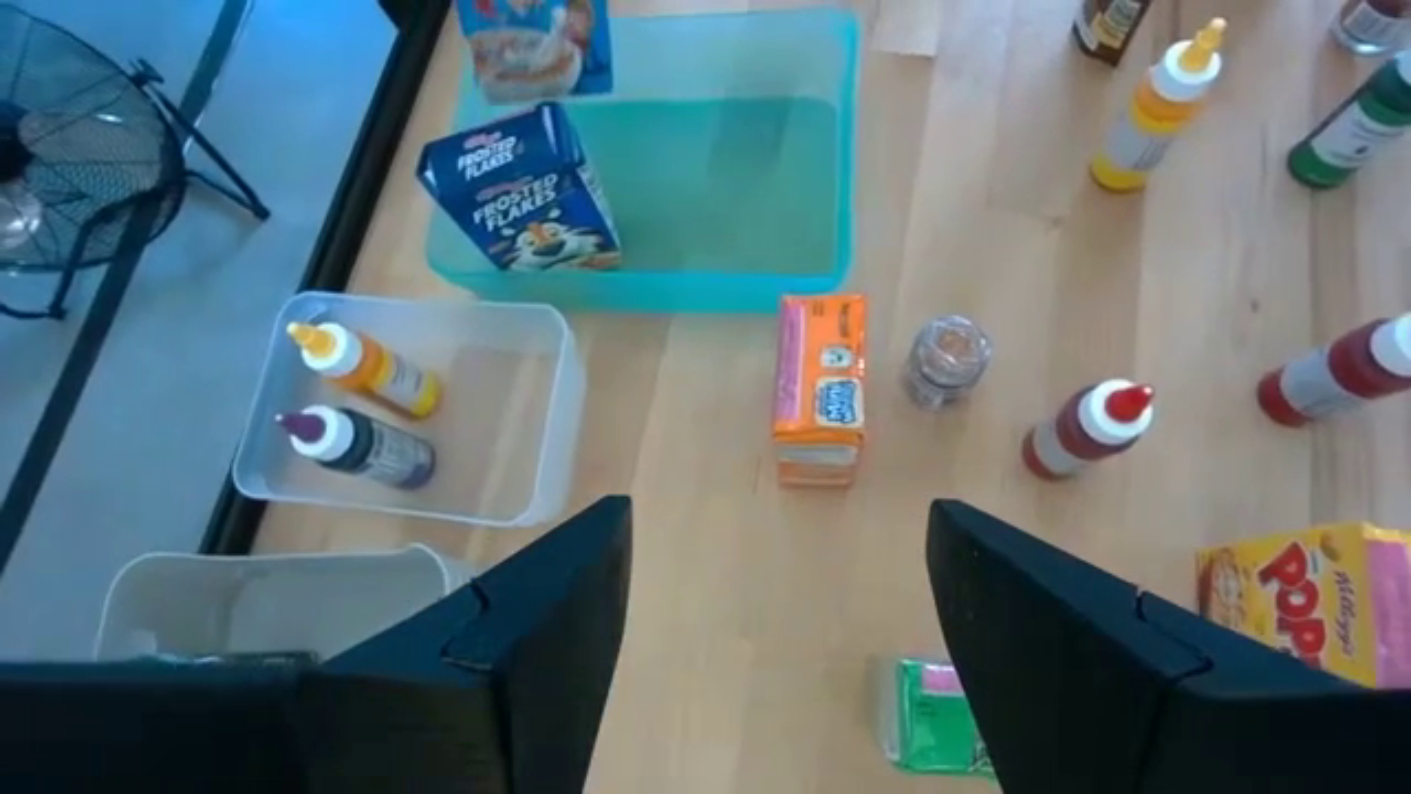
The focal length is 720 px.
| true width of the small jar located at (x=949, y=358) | 38 millimeters. |
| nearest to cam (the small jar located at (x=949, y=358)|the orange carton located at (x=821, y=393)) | The orange carton. |
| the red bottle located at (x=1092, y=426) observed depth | 326 millimeters. |
